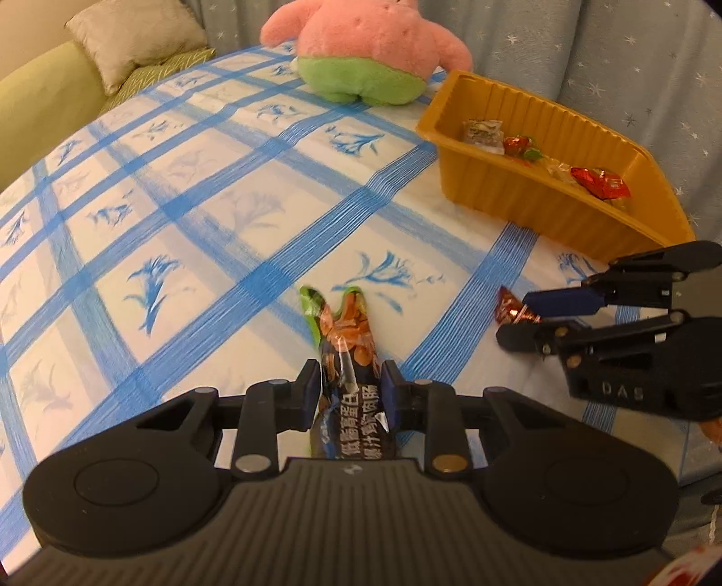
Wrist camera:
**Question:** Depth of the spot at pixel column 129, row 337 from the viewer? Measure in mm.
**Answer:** 186 mm

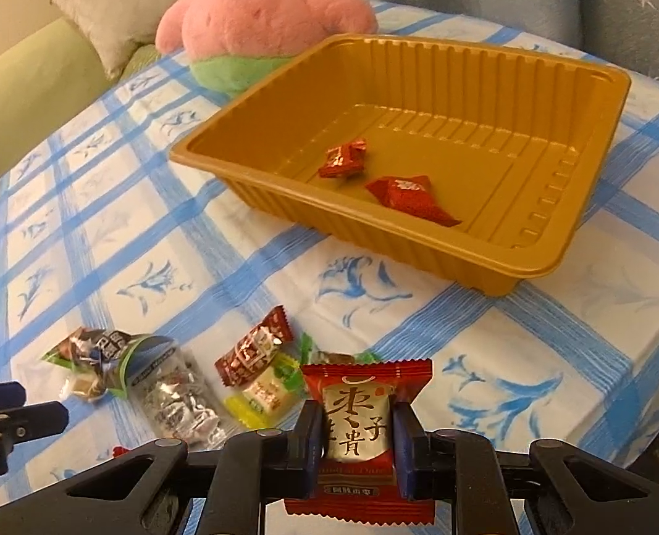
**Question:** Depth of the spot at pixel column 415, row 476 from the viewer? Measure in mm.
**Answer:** 90 mm

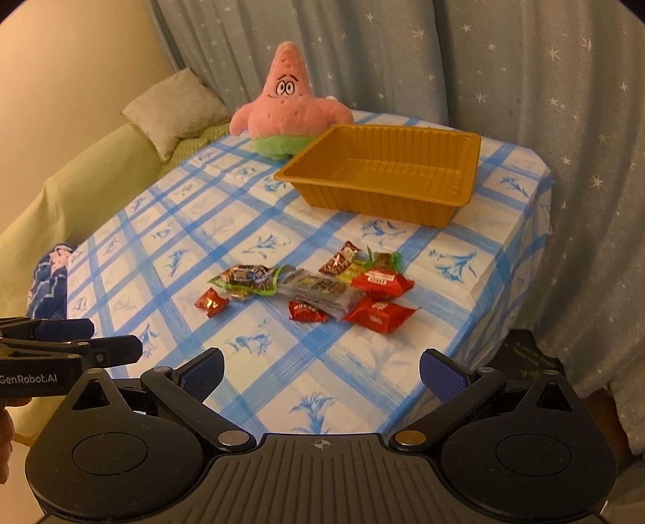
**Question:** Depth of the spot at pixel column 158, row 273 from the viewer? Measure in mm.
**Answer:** 454 mm

